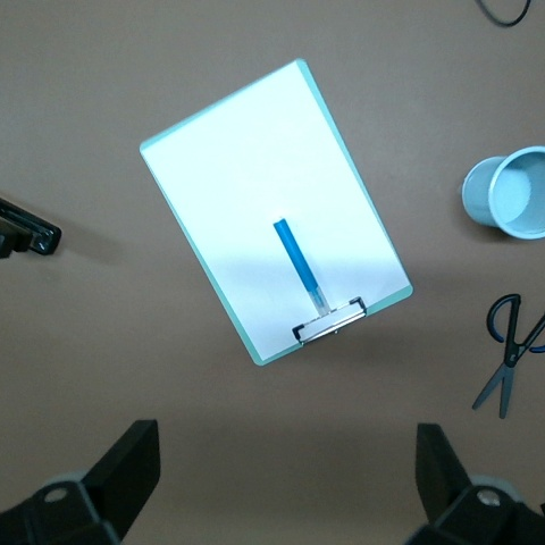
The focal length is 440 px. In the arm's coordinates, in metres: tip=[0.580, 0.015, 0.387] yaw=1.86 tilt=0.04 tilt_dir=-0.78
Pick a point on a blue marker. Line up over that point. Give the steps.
Blue marker: pixel (303, 271)
Where the gripper would land: (318, 281)
Gap right in the image ≈ -0.017 m
Gap up in the image ≈ 0.014 m
Image right, in the arm's axes = (cos(yaw), sin(yaw)) = (cos(1.86), sin(1.86)) = (-0.285, 0.958)
Image up, in the arm's axes = (-sin(yaw), cos(yaw)) = (-0.958, -0.285)
Move = gap right · image right + gap up · image up = -0.017 · (-0.285, 0.958) + 0.014 · (-0.958, -0.285) = (-0.009, -0.020) m
New position = tip + move = (0.580, 0.015) + (-0.009, -0.020) = (0.571, -0.005) m
Length of the move = √((-0.009)² + (-0.020)²) = 0.022 m
Already lined up (within 0.02 m)? 0.022 ≥ 0.02, so no
